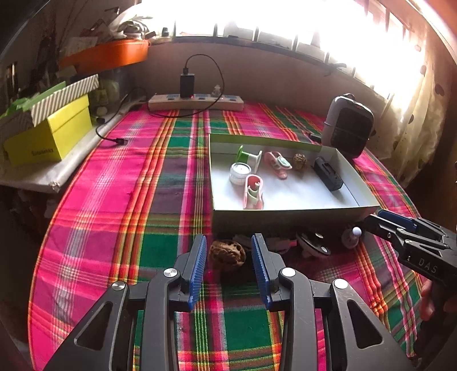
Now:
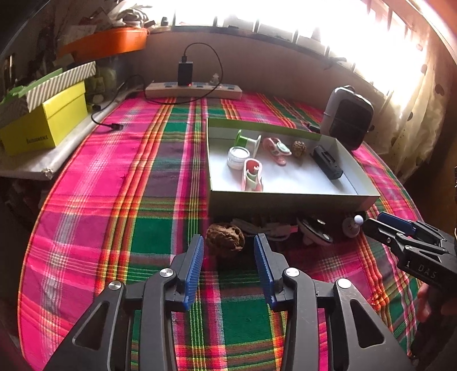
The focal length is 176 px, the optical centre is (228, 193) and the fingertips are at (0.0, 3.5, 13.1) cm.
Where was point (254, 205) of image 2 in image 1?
[255, 221]
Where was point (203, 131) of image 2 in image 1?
[206, 145]
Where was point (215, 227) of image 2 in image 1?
[218, 244]
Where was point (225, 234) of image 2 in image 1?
[227, 250]
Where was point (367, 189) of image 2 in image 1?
[367, 198]
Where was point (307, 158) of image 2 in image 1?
[308, 170]
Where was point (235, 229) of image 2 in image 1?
[236, 246]
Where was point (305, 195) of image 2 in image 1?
[305, 211]
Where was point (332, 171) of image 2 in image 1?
[332, 182]
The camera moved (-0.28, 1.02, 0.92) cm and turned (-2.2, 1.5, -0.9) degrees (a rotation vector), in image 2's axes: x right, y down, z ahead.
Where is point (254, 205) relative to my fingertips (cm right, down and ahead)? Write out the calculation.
Match in image 1: (255, 221)
Lens distortion: small
Without the rotation = (255, 221) rotated by (2.2, -1.5, 0.9) degrees = (250, 214)
Parallax in y = 214 - 205 = 9 px, too small to triangulate
Estimated depth ≈ 15.9 cm
Right of the camera = (x - centre x) · depth / focal length = (254 - 228) · 15.9 / 176 = 2.3 cm
Down from the camera = (y - centre y) · depth / focal length = (205 - 193) · 15.9 / 176 = 1.1 cm
Offset = (right, down, depth) - fingertips = (2.3, 1.1, 15.9) - (0.0, 3.5, 13.1) = (2.3, -2.4, 2.8) cm
If I closed now, would that point be between the fingertips? no
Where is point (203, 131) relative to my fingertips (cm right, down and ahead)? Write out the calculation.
Match in image 1: (206, 145)
Lens distortion: small
Without the rotation = (206, 145) rotated by (2.2, -1.5, 0.9) degrees = (202, 137)
Parallax in y = 137 - 131 = 6 px, too small to triangulate
Estimated depth ≈ 27.3 cm
Right of the camera ≈ -4.1 cm
Down from the camera ≈ -10.3 cm
Offset = (right, down, depth) - fingertips = (-4.1, -10.3, 27.3) - (0.0, 3.5, 13.1) = (-4.1, -13.8, 14.2) cm
If I closed now, would that point be between the fingertips? no
